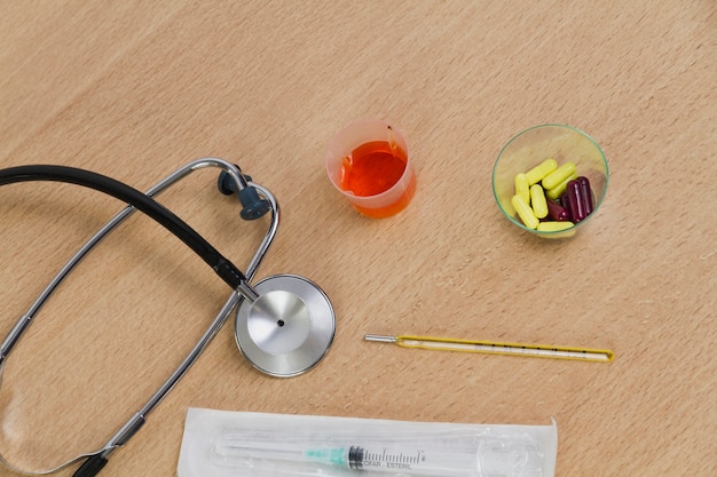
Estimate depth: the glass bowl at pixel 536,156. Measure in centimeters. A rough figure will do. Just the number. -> 54
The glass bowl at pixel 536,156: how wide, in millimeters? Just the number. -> 50
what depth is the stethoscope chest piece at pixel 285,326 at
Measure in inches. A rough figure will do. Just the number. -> 21
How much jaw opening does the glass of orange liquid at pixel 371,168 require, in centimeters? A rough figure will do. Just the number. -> 4
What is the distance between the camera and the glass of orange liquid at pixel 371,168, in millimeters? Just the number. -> 550
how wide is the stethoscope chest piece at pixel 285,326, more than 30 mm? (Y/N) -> Y
